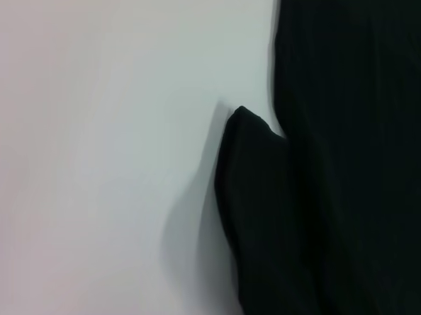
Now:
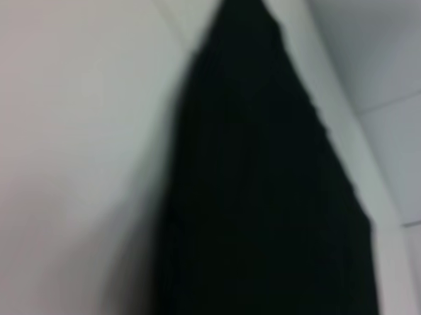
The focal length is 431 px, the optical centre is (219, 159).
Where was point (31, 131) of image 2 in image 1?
[170, 120]
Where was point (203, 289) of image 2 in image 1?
[347, 209]
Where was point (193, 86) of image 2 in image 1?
[290, 15]
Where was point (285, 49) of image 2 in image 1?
out of view
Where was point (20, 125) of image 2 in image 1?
[161, 118]
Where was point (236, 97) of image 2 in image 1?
[337, 6]
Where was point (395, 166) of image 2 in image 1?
out of view
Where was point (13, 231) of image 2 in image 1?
[183, 205]
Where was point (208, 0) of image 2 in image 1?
out of view
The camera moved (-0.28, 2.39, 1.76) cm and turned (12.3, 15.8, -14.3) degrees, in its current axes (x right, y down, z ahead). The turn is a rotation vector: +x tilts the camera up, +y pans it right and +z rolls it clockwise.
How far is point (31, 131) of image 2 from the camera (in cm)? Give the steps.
In image 1: (170, 120)
Lens distortion: small
Corrected for the turn = (170, 120) rotated by (-12.3, -15.8, 14.3) degrees = (44, 186)
Disparity in y = 186 - 131 = 55 px
Pixels from centre = 186 - 159 = 27 px
Depth = (focal length * move down - pixels from centre * move ahead) / disparity = (431 * 2.39 - 27 * 1.76) / 55 = (1030.09 - 47.52) / 55 = 982.57 / 55 = 17.9 cm
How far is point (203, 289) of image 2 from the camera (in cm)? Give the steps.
In image 1: (347, 209)
Lens distortion: small
Corrected for the turn = (347, 209) rotated by (-12.3, -15.8, 14.3) degrees = (201, 319)
Disparity in y = 319 - 289 = 30 px
Pixels from centre = 319 - 159 = 160 px
Depth = (focal length * move down - pixels from centre * move ahead) / disparity = (431 * 2.39 - 160 * 1.76) / 30 = (1030.09 - 281.6) / 30 = 748.49 / 30 = 24.9 cm
